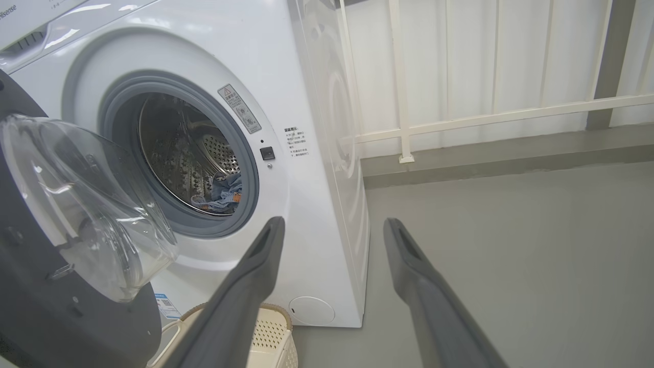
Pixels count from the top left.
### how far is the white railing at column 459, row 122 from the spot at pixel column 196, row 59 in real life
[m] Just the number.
1.207

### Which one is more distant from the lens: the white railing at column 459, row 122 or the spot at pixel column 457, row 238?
white railing at column 459, row 122

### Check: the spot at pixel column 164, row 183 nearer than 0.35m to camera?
No.

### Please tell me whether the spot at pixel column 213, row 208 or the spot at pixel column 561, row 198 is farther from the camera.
spot at pixel column 561, row 198

